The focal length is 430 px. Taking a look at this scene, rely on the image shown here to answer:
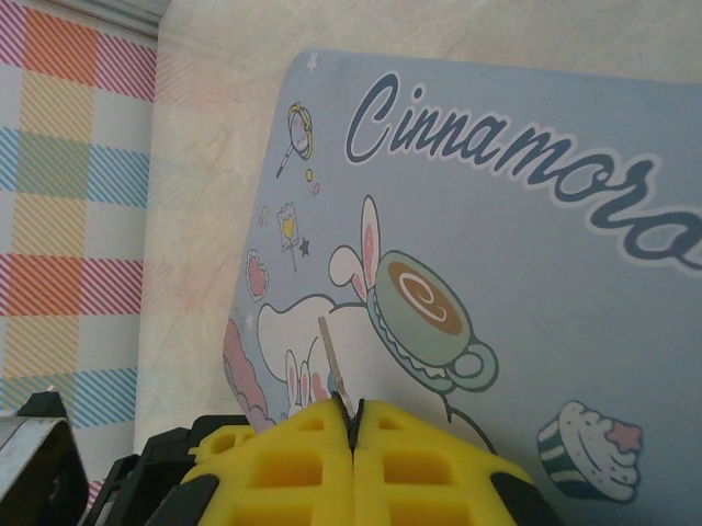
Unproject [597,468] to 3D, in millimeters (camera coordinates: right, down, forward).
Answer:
(39, 31, 65)

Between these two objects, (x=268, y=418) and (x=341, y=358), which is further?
(x=268, y=418)

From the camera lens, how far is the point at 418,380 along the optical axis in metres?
0.091

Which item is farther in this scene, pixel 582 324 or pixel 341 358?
pixel 341 358

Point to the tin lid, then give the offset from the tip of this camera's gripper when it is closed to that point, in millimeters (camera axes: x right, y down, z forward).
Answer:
[517, 241], offset (28, -39, -18)

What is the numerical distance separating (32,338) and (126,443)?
22.3 centimetres

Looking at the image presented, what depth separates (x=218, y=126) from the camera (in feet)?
1.357

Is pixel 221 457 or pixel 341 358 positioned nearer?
pixel 221 457

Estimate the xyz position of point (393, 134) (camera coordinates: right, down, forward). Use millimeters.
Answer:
(11, -30, 98)

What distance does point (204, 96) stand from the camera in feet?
1.483

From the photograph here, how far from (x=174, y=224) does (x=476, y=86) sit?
0.491 meters

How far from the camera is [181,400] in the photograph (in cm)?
46.4

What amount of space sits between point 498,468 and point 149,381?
0.604m

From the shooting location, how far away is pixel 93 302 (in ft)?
2.167

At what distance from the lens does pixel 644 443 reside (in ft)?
0.198

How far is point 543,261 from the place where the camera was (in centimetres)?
7.1

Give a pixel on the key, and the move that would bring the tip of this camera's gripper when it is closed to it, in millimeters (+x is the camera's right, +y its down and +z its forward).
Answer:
[333,359], offset (-5, -10, 20)

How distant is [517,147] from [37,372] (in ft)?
2.449

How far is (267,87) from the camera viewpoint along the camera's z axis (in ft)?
1.088
